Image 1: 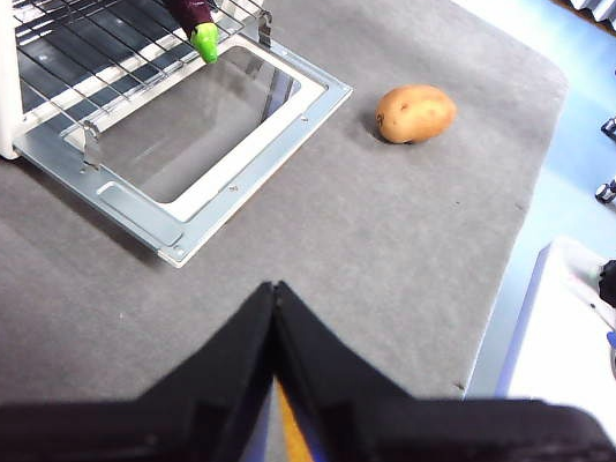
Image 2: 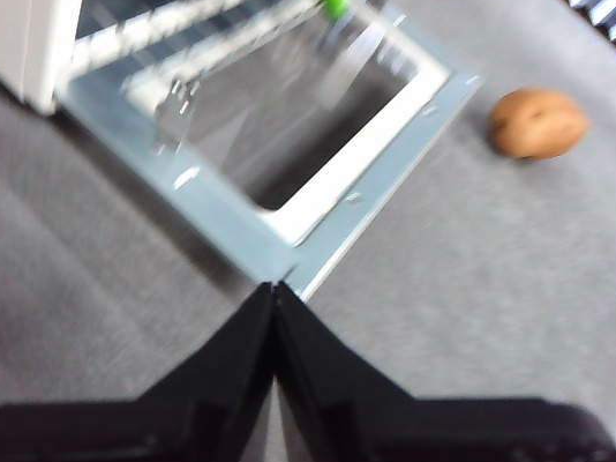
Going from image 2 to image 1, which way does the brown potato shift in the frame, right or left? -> Left
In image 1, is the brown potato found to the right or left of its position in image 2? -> Left
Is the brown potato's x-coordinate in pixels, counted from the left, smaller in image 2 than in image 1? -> No
